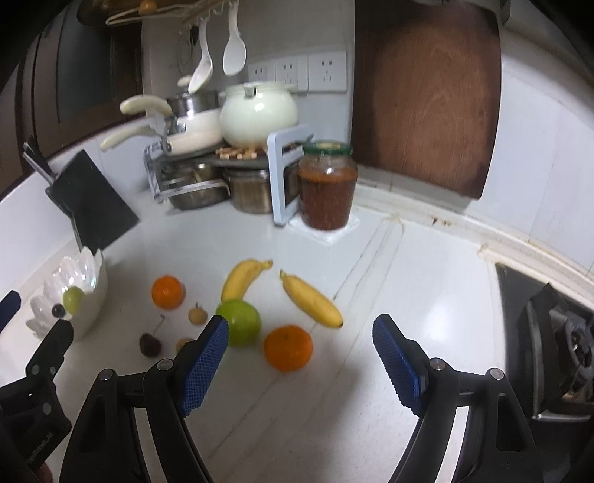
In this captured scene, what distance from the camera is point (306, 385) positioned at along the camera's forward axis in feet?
0.650

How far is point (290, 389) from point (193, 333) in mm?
133

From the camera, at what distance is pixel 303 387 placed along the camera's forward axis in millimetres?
197

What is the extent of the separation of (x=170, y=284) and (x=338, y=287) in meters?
0.223

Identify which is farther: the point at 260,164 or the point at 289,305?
the point at 260,164

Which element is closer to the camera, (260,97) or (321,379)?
(321,379)

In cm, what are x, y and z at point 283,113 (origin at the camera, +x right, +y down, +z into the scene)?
(-3.1, -25.3, 35.3)

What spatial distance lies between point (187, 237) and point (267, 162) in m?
0.211

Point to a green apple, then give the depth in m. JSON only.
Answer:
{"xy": [239, 321], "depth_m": 0.211}

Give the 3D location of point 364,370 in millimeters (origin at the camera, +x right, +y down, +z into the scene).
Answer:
(66, 118, 208)

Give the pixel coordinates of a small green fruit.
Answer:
(73,300)

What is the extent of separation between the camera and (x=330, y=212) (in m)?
0.377

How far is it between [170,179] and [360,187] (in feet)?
1.413

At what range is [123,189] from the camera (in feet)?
1.539

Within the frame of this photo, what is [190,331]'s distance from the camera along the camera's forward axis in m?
0.245

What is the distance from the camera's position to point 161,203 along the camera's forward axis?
21.68 inches

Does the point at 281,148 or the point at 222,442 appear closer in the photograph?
the point at 222,442

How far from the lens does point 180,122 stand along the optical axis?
381mm

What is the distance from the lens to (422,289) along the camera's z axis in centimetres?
29.2
